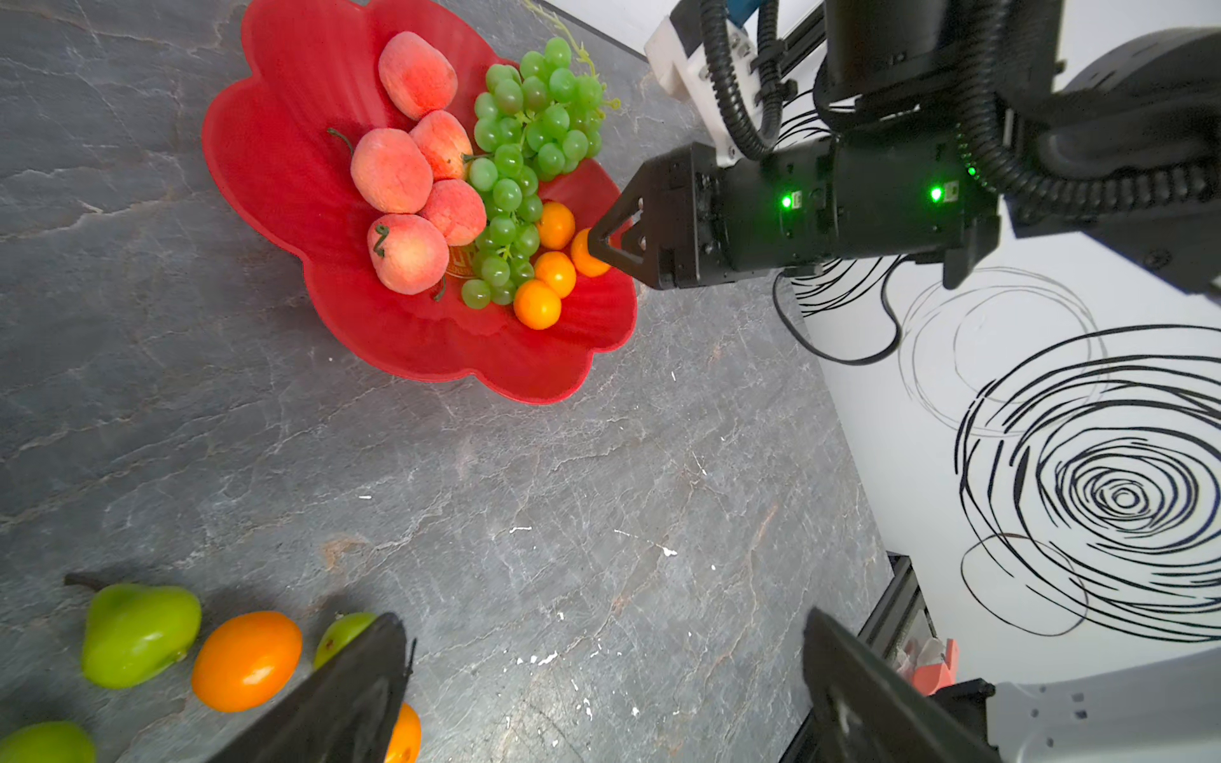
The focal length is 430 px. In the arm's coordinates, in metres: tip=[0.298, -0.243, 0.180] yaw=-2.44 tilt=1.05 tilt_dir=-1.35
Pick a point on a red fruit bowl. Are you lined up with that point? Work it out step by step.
Red fruit bowl: pixel (311, 43)
Going straight down, the gripper lands at: (393, 601)
Gap right in the picture: about -0.100 m
Gap up in the picture: about 0.256 m
Picture right, in the arm's axes = (cos(yaw), sin(yaw)) = (cos(-2.44), sin(-2.44)) = (-0.764, -0.645)
Picture up, in the arm's axes = (-sin(yaw), cos(yaw)) = (0.645, -0.764)
Move = gap right * picture right + gap up * picture up = -0.100 * (-0.764, -0.645) + 0.256 * (0.645, -0.764) = (0.242, -0.131) m
Target = tip + move = (0.298, -0.243) + (0.242, -0.131) = (0.540, -0.374) m
Distance to move = sqrt(0.242^2 + (-0.131)^2) = 0.275 m
Lined up (within 0.02 m)? 0.275 >= 0.02, so no
